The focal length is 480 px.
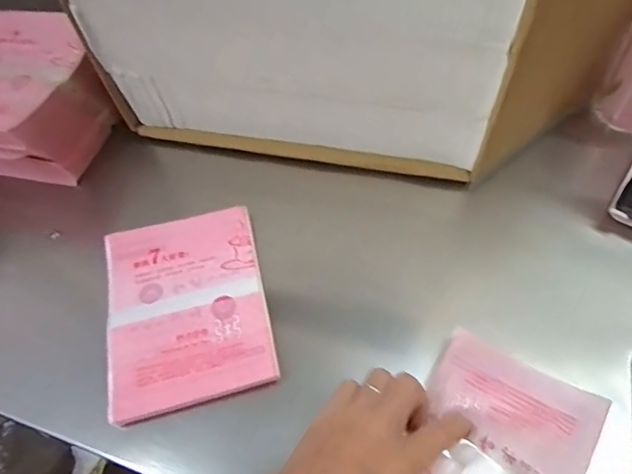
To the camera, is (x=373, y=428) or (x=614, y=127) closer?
(x=373, y=428)

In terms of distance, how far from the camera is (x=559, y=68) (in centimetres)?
38.7

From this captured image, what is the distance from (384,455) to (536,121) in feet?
1.086

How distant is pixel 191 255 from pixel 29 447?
2.124 feet

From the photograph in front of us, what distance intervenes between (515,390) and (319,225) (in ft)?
1.215

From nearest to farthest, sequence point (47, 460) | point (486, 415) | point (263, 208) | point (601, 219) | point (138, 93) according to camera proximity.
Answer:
point (486, 415)
point (601, 219)
point (138, 93)
point (263, 208)
point (47, 460)

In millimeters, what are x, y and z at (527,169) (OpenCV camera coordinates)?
(214, -68, 469)

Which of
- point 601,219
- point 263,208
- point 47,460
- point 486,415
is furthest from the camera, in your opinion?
point 47,460

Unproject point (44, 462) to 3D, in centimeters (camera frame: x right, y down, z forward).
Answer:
(-47.4, 39.6, 86.0)

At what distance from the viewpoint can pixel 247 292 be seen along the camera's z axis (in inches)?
15.40

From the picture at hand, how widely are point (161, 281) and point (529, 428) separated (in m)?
0.310

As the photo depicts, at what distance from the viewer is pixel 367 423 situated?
300 millimetres

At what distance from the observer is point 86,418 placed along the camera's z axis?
42.55 inches

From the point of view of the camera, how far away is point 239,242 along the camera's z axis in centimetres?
42.4

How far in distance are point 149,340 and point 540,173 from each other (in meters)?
0.391

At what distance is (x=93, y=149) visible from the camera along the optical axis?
50.4 cm

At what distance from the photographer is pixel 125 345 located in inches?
14.80

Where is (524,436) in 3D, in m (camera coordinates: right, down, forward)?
(0.148, 0.141, 0.329)

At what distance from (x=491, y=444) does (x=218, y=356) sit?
0.684 feet

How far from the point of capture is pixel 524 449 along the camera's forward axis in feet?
1.067

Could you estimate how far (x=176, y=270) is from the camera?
413mm

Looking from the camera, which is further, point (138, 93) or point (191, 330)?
point (138, 93)

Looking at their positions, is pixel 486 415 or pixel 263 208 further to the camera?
pixel 263 208
